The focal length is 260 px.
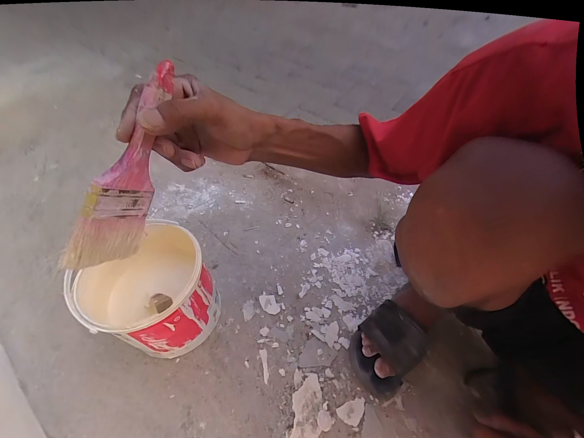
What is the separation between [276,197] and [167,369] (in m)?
0.50

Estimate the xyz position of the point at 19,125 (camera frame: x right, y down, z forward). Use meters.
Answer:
(-1.016, -0.350, 0.973)

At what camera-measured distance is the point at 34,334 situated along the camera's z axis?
19.94 inches

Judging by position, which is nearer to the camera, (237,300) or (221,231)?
(237,300)

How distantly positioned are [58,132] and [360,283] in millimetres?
1206

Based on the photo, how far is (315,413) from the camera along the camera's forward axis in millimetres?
438

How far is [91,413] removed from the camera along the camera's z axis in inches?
17.27

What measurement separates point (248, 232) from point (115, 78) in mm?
1156

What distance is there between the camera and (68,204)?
71.7 cm

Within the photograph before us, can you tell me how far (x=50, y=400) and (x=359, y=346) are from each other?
54.4cm

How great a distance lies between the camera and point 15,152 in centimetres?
90.8

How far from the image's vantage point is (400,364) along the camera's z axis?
451 millimetres

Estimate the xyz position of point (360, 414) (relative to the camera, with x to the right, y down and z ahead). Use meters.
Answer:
(0.115, 0.328, 0.437)

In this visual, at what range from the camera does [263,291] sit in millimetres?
570

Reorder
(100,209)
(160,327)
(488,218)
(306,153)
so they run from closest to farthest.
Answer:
1. (488,218)
2. (100,209)
3. (306,153)
4. (160,327)

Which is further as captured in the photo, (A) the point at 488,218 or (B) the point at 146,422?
(B) the point at 146,422

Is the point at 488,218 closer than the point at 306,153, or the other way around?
the point at 488,218

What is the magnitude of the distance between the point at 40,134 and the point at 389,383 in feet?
4.48

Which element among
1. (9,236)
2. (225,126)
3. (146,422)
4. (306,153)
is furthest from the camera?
(9,236)

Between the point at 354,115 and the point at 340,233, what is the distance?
0.73m

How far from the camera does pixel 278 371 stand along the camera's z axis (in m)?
0.48

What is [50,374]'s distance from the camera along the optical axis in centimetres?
47.1

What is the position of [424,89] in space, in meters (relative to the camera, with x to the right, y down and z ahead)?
(0.661, -0.645, 1.297)
